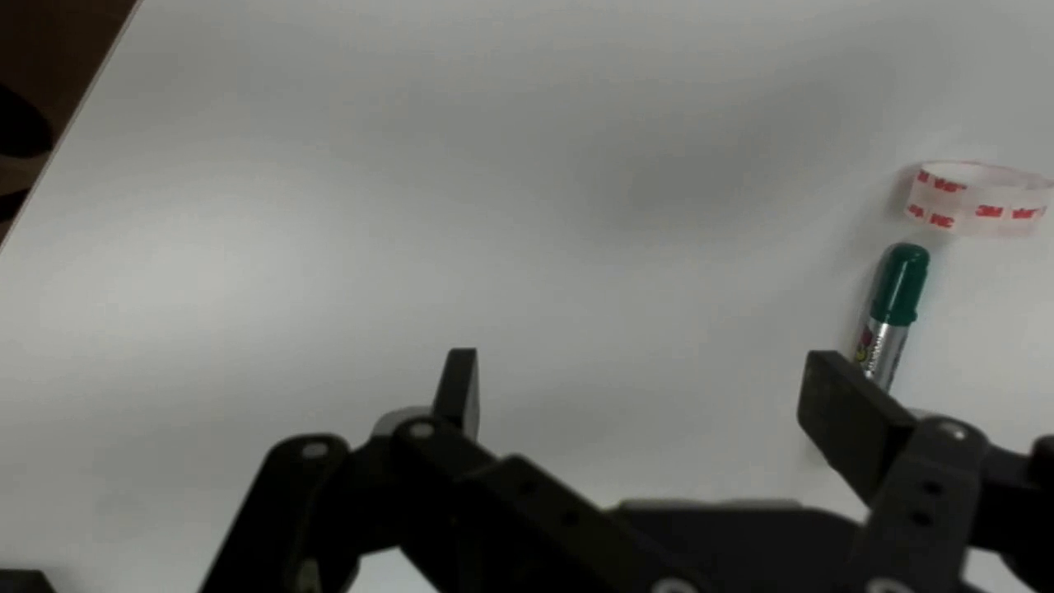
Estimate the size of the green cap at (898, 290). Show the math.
Physical size ≈ 3.6 cm
Edges: (891, 323), (909, 243)
Size in the image = √((909 − 891)² + (323 − 243)²) = 82 px
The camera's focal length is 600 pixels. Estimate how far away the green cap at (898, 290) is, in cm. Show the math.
Distance = focal length × physical size ÷ size in the image = 600 × 3.6 ÷ 82 = 26.3 cm
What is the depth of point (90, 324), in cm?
34.4
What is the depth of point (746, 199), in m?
0.275
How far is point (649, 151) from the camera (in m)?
0.269
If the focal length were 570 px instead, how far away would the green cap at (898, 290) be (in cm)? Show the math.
Distance = focal length × physical size ÷ size in the image = 570 × 3.6 ÷ 82 = 25.0 cm
